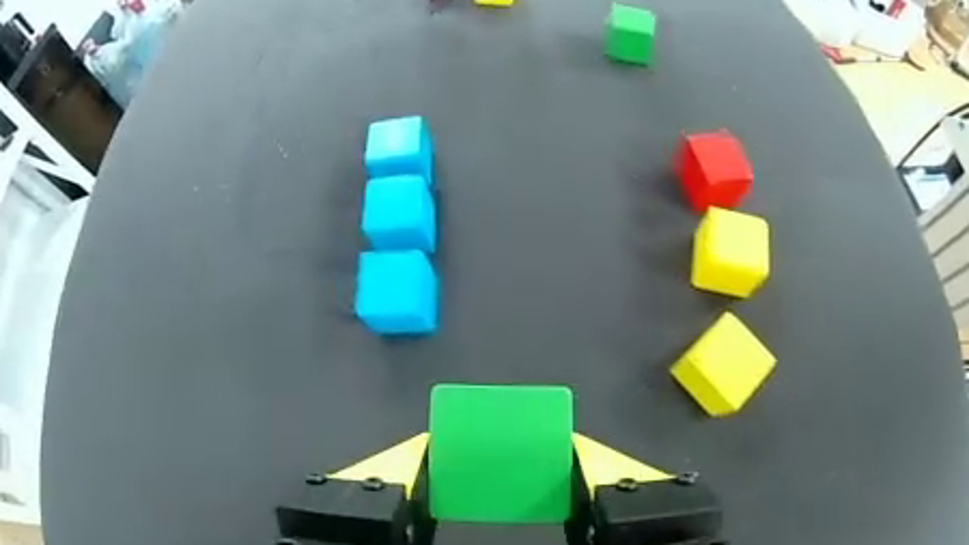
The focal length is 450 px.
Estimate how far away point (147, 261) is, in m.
0.255
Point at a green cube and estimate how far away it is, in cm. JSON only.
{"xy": [500, 462], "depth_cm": 9.1}
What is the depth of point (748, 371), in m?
0.169
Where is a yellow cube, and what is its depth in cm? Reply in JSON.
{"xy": [728, 365], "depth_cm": 17.1}
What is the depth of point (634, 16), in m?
0.269
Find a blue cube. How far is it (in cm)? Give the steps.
Location: (399, 285)
Edge pixels: (397, 253), (397, 332)
Size in pixels = 332 − 253 = 79 px
Physical size ≈ 3.7 cm
Distance from the camera = focal length × physical size / size in pixels = 450 × 3.7 / 79 = 21.1 cm
